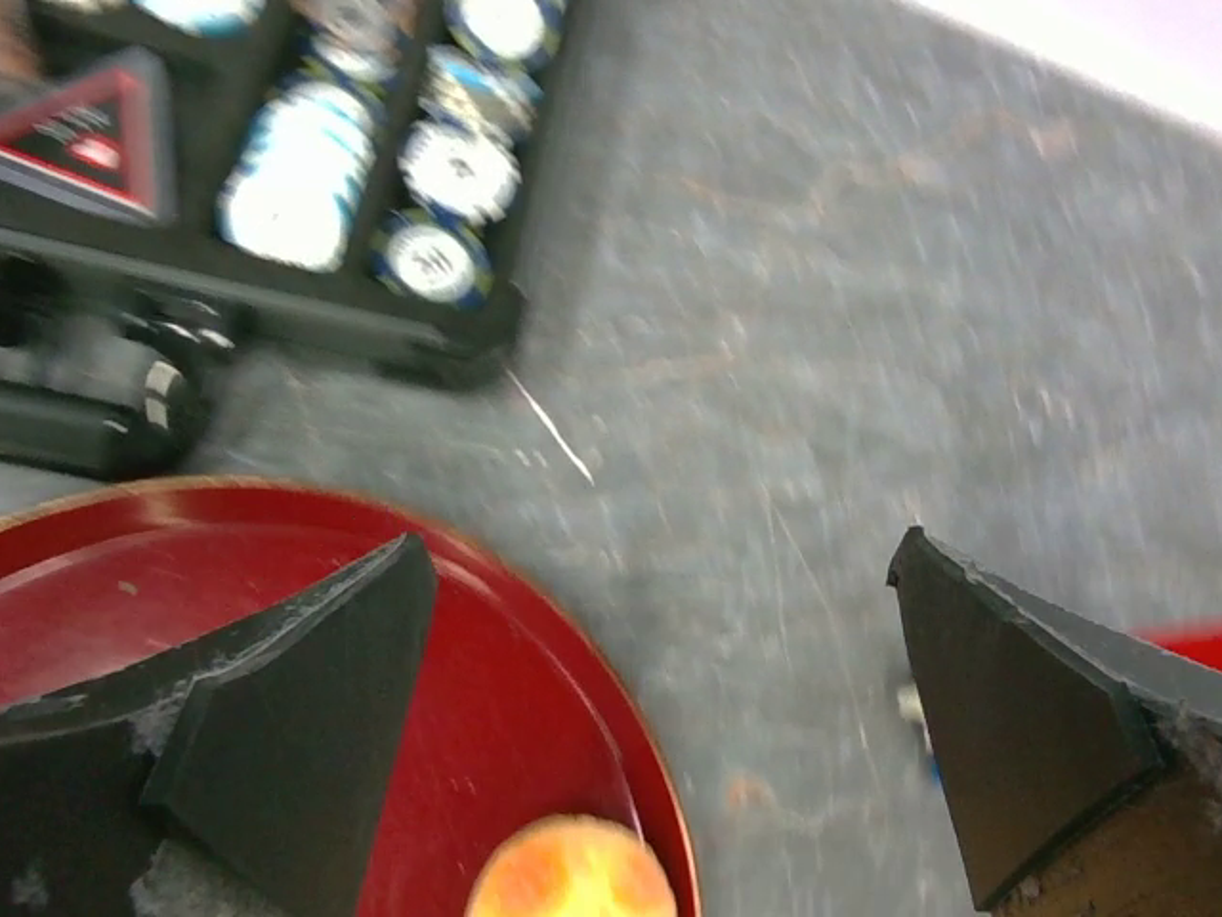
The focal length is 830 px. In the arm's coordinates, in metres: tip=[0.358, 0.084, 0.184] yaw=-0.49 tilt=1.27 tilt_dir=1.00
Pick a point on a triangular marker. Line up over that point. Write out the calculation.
Triangular marker: pixel (77, 144)
Where the gripper would land: (549, 667)
Offset right in the image ≈ -0.172 m
Offset up in the image ≈ 0.157 m
Image right, in the arm's axes = (cos(yaw), sin(yaw)) = (cos(-0.49), sin(-0.49)) = (0.882, -0.471)
Image up, in the arm's axes = (-sin(yaw), cos(yaw)) = (0.471, 0.882)
Move = offset right * image right + offset up * image up = -0.172 * (0.882, -0.471) + 0.157 * (0.471, 0.882) = (-0.078, 0.219) m
New position = tip + move = (0.358, 0.084) + (-0.078, 0.219) = (0.280, 0.303) m
Distance to move = sqrt((-0.078)^2 + 0.219^2) = 0.232 m
Lined up before the move (within 0.02 m)? 0.232 >= 0.02, so no
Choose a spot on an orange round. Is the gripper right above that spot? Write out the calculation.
Orange round: pixel (571, 868)
Where the gripper would land: (549, 667)
Offset right in the image ≈ 0.007 m
Offset up in the image ≈ -0.063 m
Image right, in the arm's axes = (cos(yaw), sin(yaw)) = (cos(-0.49), sin(-0.49)) = (0.882, -0.471)
Image up, in the arm's axes = (-sin(yaw), cos(yaw)) = (0.471, 0.882)
Move = offset right * image right + offset up * image up = 0.007 * (0.882, -0.471) + (-0.063) * (0.471, 0.882) = (-0.023, -0.059) m
New position = tip + move = (0.358, 0.084) + (-0.023, -0.059) = (0.335, 0.025) m
Distance to move = sqrt((-0.023)^2 + (-0.059)^2) = 0.063 m
Lined up (within 0.02 m)? 0.063 >= 0.02, so no
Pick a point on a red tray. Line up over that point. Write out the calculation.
Red tray: pixel (65, 591)
Where the gripper would land: (549, 667)
Offset right in the image ≈ -0.160 m
Offset up in the image ≈ 0.019 m
Image right, in the arm's axes = (cos(yaw), sin(yaw)) = (cos(-0.49), sin(-0.49)) = (0.882, -0.471)
Image up, in the arm's axes = (-sin(yaw), cos(yaw)) = (0.471, 0.882)
Move = offset right * image right + offset up * image up = -0.160 * (0.882, -0.471) + 0.019 * (0.471, 0.882) = (-0.132, 0.092) m
New position = tip + move = (0.358, 0.084) + (-0.132, 0.092) = (0.226, 0.176) m
Distance to move = sqrt((-0.132)^2 + 0.092^2) = 0.161 m
Lined up before the move (within 0.02 m)? 0.161 >= 0.02, so no
